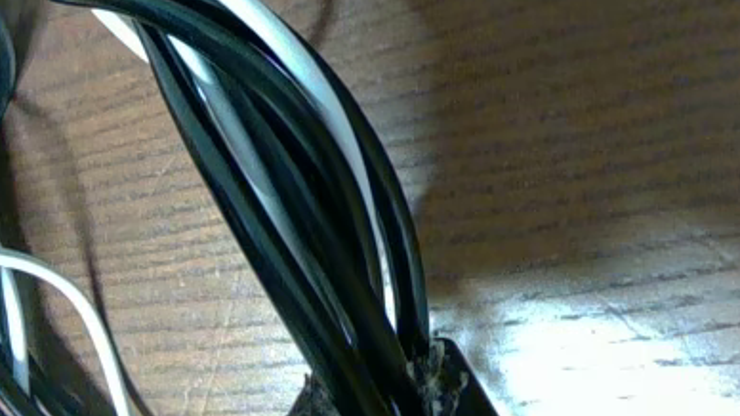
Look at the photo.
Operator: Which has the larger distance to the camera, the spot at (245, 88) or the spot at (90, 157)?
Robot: I think the spot at (90, 157).
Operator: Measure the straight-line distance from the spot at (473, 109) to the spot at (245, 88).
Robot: Roughly 1.5 in in a straight line.
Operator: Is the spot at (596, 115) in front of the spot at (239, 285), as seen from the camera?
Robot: yes
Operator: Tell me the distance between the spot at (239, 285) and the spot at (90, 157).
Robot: About 1.6 in, straight-line.
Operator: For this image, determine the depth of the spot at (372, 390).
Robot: It's roughly 3.2 in from the lens.
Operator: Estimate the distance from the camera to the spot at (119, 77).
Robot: Around 4.8 in.
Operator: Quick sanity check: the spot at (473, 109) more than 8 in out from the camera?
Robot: no
